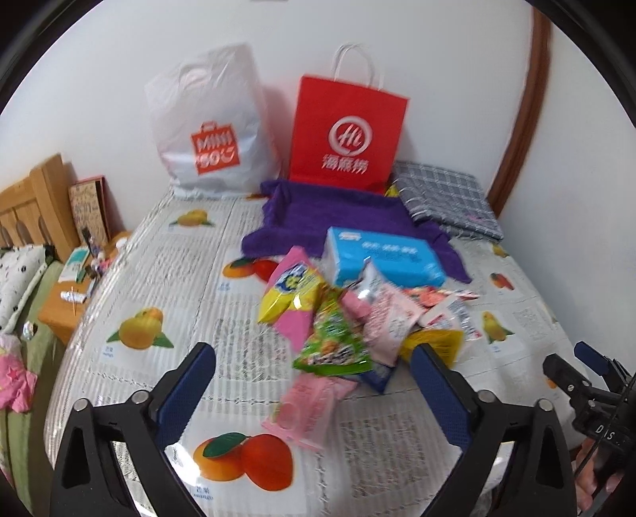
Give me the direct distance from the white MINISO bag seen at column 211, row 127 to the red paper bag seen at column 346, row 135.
26.7 cm
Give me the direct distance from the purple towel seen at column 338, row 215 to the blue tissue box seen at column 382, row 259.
21.4 cm
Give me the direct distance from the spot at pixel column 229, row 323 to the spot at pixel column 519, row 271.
66.6 cm
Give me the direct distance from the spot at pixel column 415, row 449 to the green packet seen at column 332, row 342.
13.9 cm
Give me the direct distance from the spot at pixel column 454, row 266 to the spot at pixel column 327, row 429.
34.2 cm
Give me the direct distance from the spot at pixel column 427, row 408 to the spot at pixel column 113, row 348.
34.5 cm
